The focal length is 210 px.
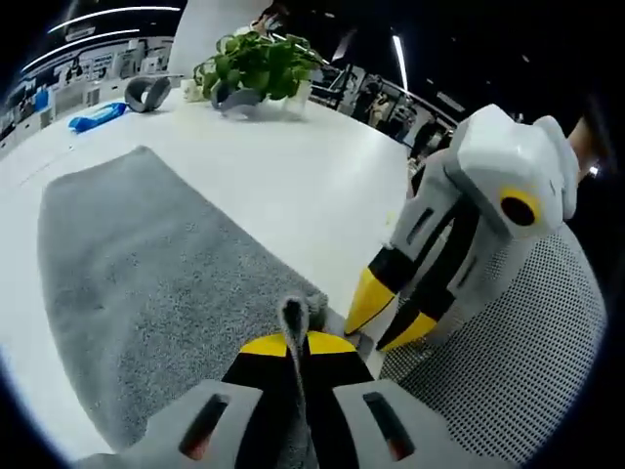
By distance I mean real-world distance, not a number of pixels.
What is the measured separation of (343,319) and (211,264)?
11.1 centimetres

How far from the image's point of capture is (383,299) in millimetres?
123

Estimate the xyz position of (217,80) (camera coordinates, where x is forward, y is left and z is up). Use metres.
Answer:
(0.440, 0.260, 0.467)

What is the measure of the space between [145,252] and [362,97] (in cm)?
568.3

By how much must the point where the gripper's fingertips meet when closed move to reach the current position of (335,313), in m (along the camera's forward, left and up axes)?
(0.030, -0.027, -0.009)

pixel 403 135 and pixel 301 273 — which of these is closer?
pixel 301 273

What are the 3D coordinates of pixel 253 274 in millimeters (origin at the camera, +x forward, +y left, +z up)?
(155, 40, -28)

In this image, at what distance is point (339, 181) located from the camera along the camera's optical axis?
0.340 m

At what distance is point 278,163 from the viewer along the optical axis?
0.313 metres

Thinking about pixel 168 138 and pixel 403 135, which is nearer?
pixel 168 138

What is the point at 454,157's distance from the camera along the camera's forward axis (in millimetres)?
85

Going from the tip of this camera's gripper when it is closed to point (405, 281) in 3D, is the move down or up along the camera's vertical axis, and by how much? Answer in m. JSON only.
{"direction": "up", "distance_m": 0.022}

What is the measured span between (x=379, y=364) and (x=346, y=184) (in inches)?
11.20

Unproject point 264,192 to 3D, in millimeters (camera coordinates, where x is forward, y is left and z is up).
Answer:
(240, 48, 54)

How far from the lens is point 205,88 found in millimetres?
447

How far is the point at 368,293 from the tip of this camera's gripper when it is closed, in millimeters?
46

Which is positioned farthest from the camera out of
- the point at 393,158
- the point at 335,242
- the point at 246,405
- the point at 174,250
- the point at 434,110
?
the point at 434,110

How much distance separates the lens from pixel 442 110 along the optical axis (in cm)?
360.5

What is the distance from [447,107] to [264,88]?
559.1 cm

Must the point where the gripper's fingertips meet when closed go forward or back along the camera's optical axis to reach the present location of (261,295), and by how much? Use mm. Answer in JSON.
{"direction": "forward", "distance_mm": 20}

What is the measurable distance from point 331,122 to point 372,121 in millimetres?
4761

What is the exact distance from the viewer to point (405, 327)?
12.6 centimetres

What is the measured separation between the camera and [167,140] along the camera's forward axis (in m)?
0.270

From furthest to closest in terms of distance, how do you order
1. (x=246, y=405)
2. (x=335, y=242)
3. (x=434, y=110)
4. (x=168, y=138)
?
1. (x=434, y=110)
2. (x=168, y=138)
3. (x=335, y=242)
4. (x=246, y=405)

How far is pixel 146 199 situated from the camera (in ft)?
0.543

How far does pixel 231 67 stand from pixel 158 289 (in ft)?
1.990

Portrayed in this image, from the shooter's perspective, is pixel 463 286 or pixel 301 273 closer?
pixel 463 286
